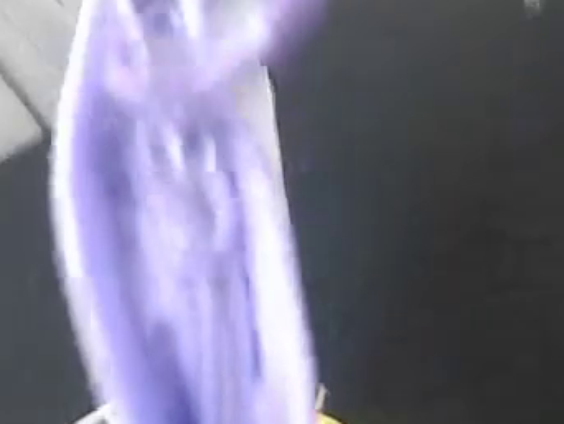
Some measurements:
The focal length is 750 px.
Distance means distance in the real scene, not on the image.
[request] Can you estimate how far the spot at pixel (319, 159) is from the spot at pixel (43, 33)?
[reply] ~33.0 cm
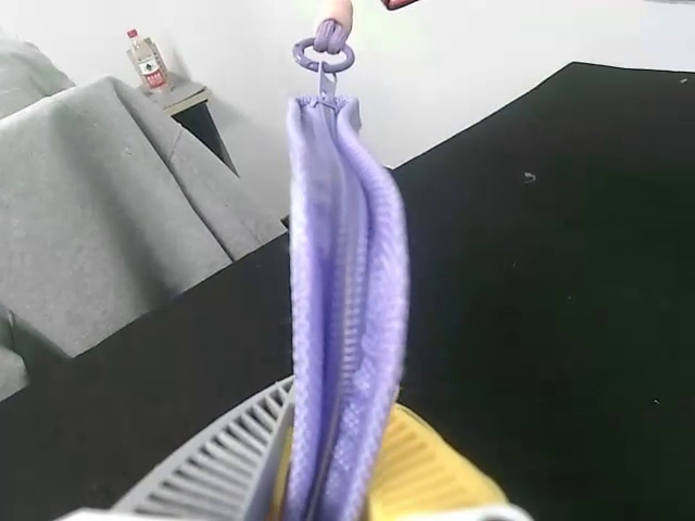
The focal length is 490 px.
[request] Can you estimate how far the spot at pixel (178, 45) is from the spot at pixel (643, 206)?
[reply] ~172.5 cm
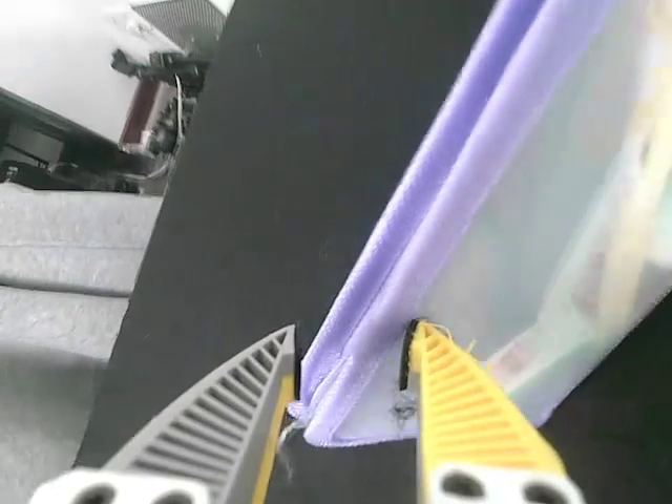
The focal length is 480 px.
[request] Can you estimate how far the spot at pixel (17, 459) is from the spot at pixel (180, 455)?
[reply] ~51.2 cm
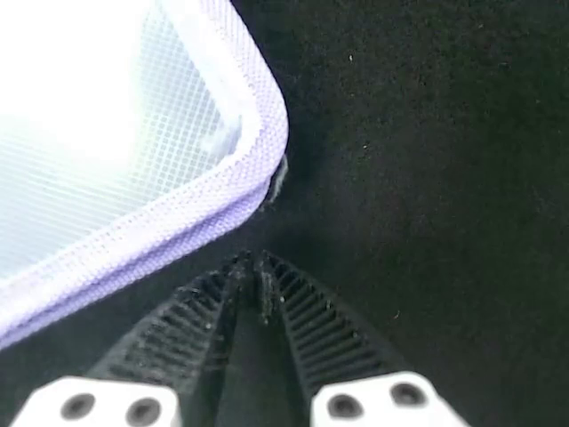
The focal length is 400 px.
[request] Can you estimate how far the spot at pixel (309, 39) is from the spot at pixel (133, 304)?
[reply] ~13.6 cm
